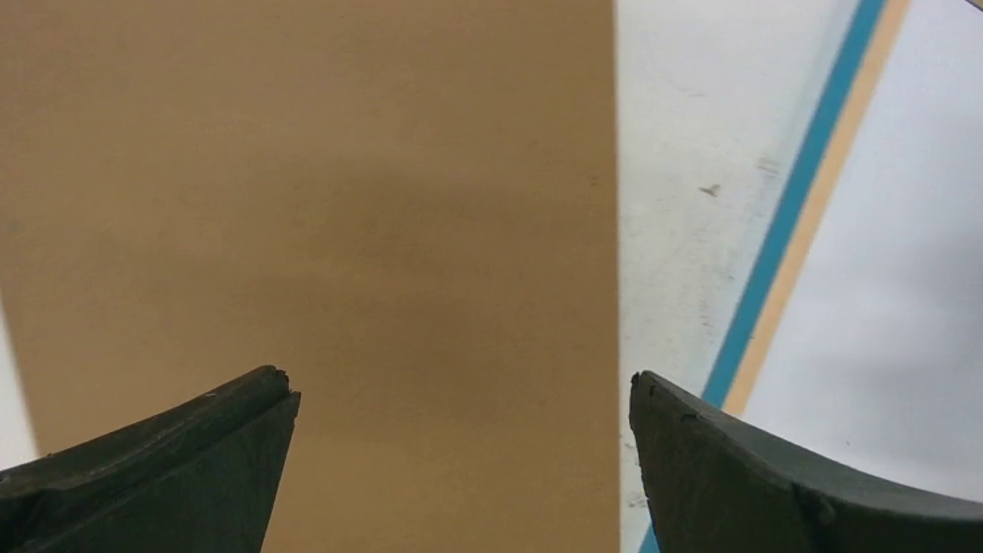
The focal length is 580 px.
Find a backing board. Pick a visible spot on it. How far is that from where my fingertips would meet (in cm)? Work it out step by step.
Where the fingertips would meet: pixel (458, 380), depth ≈ 14.9 cm
Backing board: pixel (317, 188), depth ≈ 28.3 cm
Ahead = object depth - fingertip depth = 28.3 - 14.9 = 13.4 cm
Right of the fingertips ≈ -7.4 cm
Down from the fingertips ≈ -7.9 cm
Total distance = √(ahead² + right² + down²) = √(13.4² + (-7.4)² + (-7.9)²) = 17.2 cm
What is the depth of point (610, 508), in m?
0.353
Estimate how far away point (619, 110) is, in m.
0.305
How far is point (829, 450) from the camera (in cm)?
37.4
